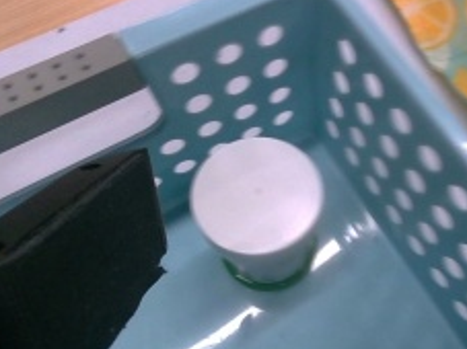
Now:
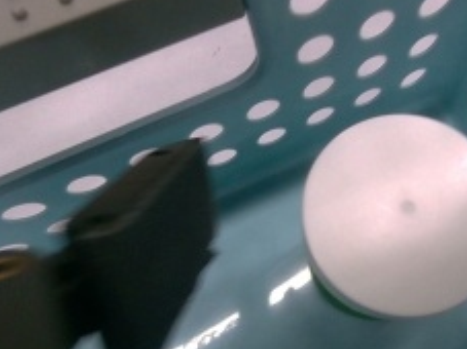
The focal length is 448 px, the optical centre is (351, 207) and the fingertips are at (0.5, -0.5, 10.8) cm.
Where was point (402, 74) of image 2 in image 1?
[273, 116]
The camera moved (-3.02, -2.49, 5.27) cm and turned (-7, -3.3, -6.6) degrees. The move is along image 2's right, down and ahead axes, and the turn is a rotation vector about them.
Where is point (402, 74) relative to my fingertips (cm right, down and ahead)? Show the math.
Same point in image 1: (273, 116)
Lens distortion: small
With the camera's turn undone = (273, 116) rotated by (7, 3.3, 6.6) degrees = (312, 51)
Shift in x = 312 − 402 = -90 px
Pixels from centre = 312 − 351 = -39 px
Depth = (focal length × move right − pixels from centre × move ahead) / shift = (448 × (-3.02) − (-39) × 5.27) / (-90) = (-1352.96 − (-205.53)) / (-90) = -1147.43 / (-90) = 12.7 cm
Right of the camera = (x − centre x) × depth / focal length = (402 − 351) × 12.7 / 448 = 1.4 cm
Down from the camera = (y − centre y) × depth / focal length = (74 − 207) × 12.7 / 448 = -3.8 cm
From the fingertips = (right, down, depth) − fingertips = (1.4, -3.8, 12.7) − (0.5, -0.5, 10.8) = (0.9, -3.3, 1.9) cm
Between the fingers? no
